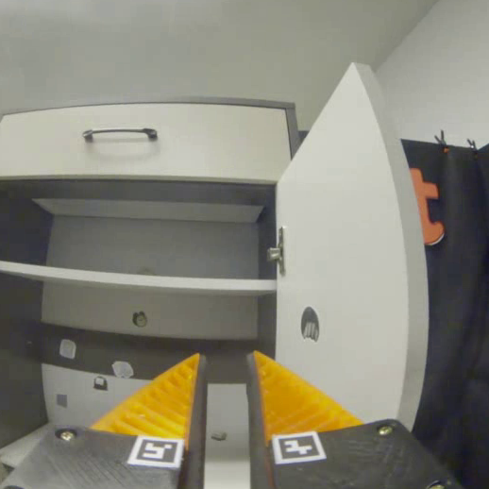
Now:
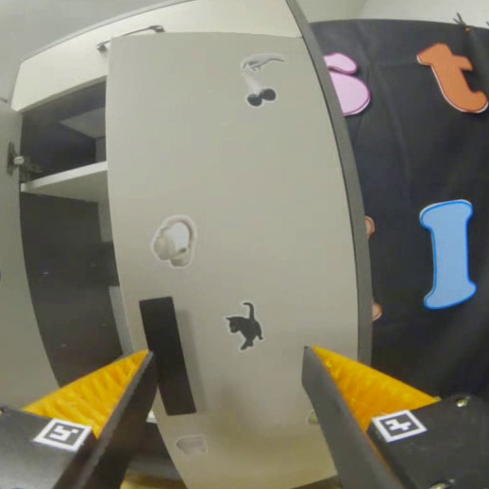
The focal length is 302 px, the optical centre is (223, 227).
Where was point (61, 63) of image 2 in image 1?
[43, 137]
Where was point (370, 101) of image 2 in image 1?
hidden
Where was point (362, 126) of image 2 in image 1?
hidden
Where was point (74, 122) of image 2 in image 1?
[44, 202]
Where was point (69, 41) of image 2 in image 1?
[56, 110]
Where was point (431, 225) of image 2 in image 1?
hidden
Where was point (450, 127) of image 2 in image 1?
hidden
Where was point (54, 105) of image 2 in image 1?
[25, 183]
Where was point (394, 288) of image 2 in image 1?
hidden
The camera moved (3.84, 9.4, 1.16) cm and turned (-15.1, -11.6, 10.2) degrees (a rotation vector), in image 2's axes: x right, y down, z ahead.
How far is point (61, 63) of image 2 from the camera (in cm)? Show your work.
In image 1: (43, 137)
Lens distortion: too large to triangulate
Depth ≈ 38.9 cm
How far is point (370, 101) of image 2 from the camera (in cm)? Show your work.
In image 1: hidden, so can't triangulate
Depth ≈ 61.1 cm
